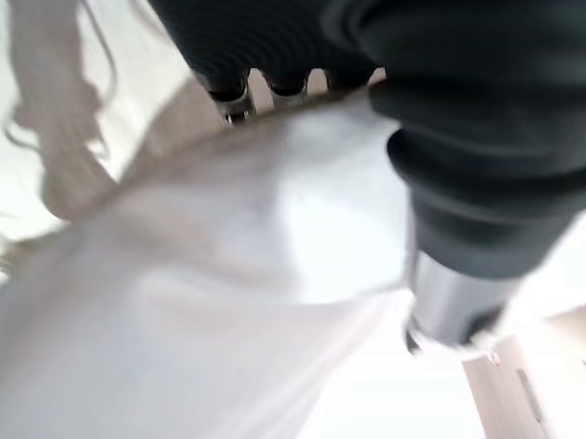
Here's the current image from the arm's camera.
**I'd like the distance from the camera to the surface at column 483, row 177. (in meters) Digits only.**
0.055

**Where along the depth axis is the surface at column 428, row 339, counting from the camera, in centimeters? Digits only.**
10.1

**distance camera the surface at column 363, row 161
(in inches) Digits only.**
3.8

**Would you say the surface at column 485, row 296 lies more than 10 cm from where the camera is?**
No.

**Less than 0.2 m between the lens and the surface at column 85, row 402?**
Yes.

